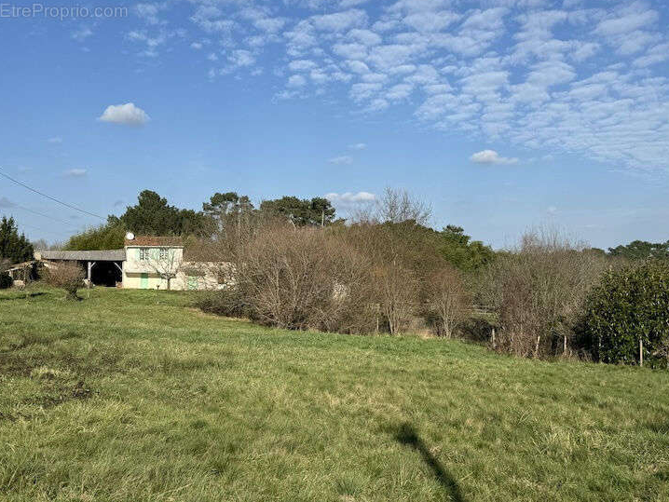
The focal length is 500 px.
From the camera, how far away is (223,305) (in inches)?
1053

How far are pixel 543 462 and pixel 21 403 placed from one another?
5.46 meters

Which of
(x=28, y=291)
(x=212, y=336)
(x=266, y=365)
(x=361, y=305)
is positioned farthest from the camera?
(x=28, y=291)

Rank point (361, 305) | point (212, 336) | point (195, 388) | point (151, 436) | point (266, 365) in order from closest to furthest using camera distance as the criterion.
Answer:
point (151, 436) < point (195, 388) < point (266, 365) < point (212, 336) < point (361, 305)

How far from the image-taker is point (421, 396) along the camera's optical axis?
769cm

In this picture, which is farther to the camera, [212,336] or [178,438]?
[212,336]

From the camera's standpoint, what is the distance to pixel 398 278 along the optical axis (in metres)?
25.6

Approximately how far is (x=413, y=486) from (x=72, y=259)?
165 ft

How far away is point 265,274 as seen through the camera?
22.9 m

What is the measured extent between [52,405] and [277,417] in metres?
2.49

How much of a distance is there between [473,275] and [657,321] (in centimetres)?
1605

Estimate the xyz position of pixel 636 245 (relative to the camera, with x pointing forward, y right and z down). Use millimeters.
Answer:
(70574, 42963, -770)

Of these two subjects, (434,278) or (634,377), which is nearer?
(634,377)

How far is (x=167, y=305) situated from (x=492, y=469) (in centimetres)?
2750

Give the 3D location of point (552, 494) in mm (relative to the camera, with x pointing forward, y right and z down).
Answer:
(4056, 1795, 1999)

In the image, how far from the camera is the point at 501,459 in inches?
193

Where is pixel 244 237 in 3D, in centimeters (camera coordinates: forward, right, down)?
(2970, -534, -76)

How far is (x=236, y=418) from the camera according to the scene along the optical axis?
590cm

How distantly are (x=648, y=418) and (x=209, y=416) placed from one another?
5.59m

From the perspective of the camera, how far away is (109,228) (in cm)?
6141

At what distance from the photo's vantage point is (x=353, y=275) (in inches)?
906

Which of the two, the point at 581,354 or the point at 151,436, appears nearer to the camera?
the point at 151,436

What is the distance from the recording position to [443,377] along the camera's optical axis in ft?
31.0
